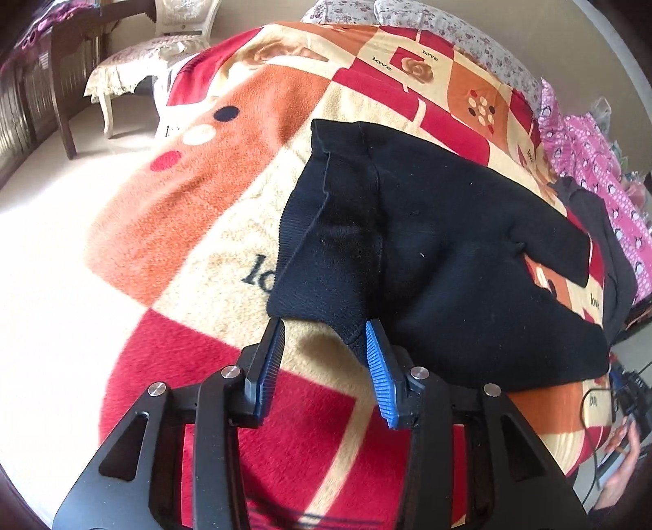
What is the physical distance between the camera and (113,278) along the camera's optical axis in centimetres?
11.8

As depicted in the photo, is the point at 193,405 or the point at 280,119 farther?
the point at 280,119

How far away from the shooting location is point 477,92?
0.531 metres

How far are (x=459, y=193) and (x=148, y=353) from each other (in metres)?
0.288

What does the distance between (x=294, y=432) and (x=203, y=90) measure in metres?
0.506

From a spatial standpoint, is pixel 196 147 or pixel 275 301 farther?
pixel 196 147

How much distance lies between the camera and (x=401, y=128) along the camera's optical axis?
0.278 meters

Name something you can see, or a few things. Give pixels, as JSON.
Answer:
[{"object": "floor", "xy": [61, 228]}, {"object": "black pants", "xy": [448, 252]}]

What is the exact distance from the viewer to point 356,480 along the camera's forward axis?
0.323ft

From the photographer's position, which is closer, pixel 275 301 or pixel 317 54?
pixel 275 301

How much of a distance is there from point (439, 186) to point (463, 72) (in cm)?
71.4

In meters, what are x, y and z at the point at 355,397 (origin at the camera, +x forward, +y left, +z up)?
(0.126, -0.018, -0.073)

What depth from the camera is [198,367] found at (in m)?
0.111

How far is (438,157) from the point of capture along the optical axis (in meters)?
0.225

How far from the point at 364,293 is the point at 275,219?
0.276 ft

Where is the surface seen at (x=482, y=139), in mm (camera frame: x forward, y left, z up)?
(300, -253, 201)

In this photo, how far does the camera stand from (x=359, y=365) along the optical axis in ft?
0.448

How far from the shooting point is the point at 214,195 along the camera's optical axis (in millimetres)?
172
